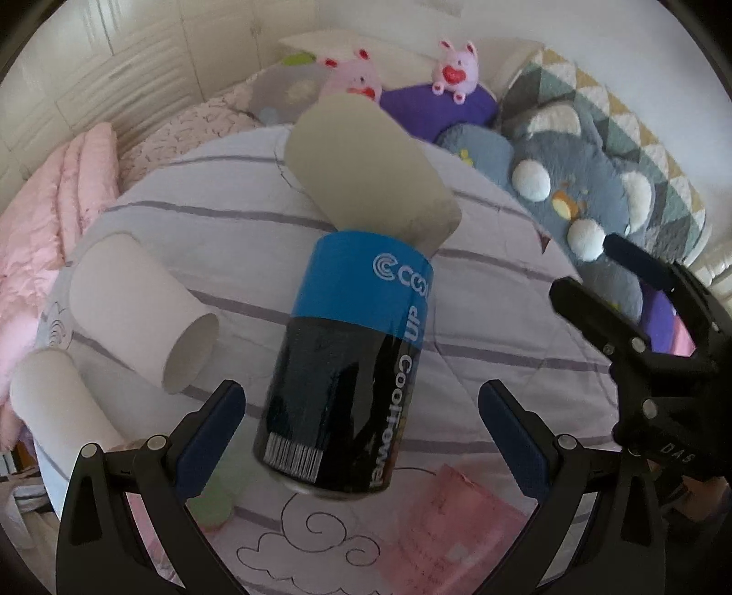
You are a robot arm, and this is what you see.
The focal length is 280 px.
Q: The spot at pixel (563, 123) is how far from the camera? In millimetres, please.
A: Roughly 415 mm.
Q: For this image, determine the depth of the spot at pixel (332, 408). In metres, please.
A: Roughly 0.094 m.
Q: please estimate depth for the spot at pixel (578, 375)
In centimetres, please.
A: Roughly 15.9 cm.
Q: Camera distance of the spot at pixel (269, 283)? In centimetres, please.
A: Roughly 17.1 cm.
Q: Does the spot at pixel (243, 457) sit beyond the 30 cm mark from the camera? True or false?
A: False.
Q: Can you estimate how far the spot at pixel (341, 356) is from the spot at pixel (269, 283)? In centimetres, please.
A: Roughly 9.2 cm.
